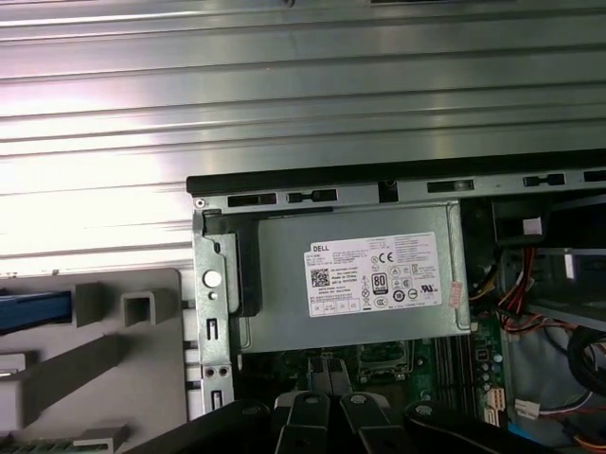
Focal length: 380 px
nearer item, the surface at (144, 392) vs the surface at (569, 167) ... The surface at (569, 167).
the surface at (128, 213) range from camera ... 0.373m.
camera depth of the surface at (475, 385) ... 0.348m.
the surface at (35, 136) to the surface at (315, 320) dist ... 0.353m.
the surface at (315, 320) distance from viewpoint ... 0.215m.
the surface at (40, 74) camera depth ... 0.378m.
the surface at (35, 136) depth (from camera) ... 0.375m.
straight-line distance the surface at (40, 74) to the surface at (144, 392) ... 0.338m.
